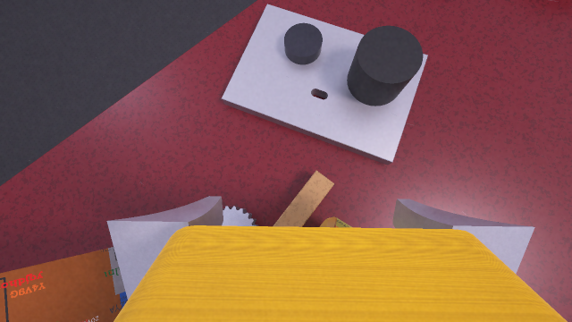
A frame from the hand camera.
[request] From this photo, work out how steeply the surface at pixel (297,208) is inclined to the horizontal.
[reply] 0 degrees.
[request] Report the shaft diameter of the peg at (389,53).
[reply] 5 centimeters.
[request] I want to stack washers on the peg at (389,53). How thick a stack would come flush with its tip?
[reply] 4 centimeters.
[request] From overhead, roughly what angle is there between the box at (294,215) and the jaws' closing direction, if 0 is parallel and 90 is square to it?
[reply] 53 degrees.
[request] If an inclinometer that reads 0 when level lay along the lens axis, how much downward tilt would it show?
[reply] 78 degrees.
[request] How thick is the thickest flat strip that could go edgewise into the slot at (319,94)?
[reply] 1 centimeter.
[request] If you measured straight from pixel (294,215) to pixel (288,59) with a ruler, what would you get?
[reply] 16 centimeters.
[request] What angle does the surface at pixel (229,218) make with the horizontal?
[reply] 0 degrees.
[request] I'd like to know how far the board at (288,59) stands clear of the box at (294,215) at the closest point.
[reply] 3 centimeters.
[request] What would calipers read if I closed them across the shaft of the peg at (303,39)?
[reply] 4 centimeters.
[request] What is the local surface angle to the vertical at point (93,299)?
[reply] 29 degrees.
